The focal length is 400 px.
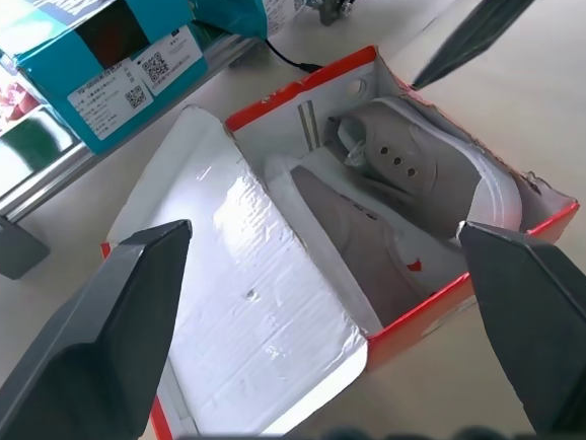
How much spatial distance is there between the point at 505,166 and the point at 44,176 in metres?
0.370

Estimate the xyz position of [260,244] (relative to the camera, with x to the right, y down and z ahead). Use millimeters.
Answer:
(-21, 16, 253)

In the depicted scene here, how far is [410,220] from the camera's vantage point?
0.312m

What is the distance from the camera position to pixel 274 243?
24.8 centimetres

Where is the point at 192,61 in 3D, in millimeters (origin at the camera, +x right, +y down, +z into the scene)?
(-90, -143, 355)

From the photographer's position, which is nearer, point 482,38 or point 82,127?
point 482,38

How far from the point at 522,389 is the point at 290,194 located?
8.42 inches

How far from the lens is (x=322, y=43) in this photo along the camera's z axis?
0.465 meters

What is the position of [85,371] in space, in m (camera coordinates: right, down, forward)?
(-0.035, 0.026, 0.067)

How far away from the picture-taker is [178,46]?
33.9 centimetres

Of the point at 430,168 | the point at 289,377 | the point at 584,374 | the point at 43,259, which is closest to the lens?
the point at 584,374

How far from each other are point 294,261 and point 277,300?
0.084ft

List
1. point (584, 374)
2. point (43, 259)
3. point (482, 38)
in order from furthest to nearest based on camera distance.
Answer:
1. point (43, 259)
2. point (482, 38)
3. point (584, 374)

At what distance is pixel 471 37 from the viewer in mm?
178

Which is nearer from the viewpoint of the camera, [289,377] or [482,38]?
[482,38]

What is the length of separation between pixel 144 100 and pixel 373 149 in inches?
8.01

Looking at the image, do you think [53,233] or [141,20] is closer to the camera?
[141,20]

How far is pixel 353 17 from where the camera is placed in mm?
478

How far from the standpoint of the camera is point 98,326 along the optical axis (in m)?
0.065

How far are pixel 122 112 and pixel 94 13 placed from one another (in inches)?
3.13

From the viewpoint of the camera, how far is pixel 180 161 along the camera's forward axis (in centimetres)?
32.5

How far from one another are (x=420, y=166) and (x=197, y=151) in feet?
0.546

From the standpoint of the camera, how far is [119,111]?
0.336 meters
